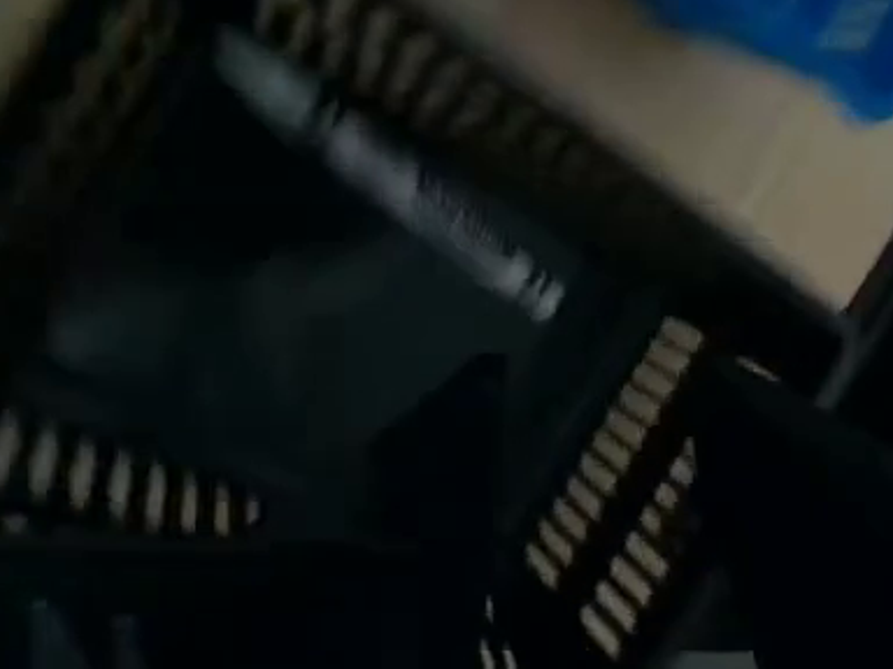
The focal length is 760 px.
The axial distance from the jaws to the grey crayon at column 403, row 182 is 0.064 m.
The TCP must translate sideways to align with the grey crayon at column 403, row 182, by 0.039 m to the left.
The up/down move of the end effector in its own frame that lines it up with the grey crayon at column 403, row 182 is 0.015 m up.
